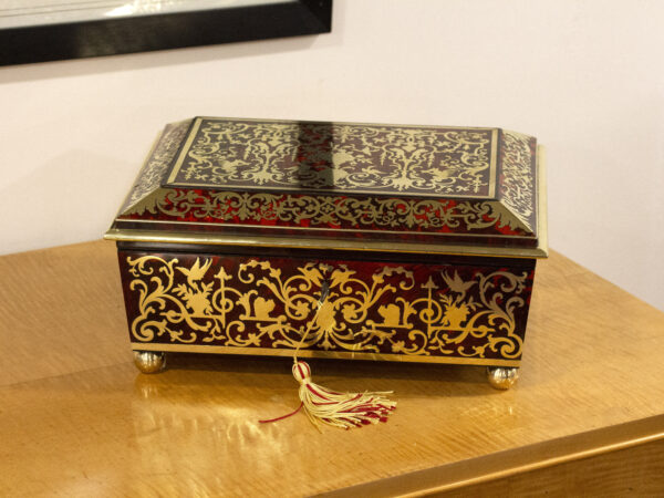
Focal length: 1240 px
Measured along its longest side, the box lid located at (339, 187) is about 28.2 centimeters.
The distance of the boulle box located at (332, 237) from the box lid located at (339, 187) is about 3.8 centimeters.
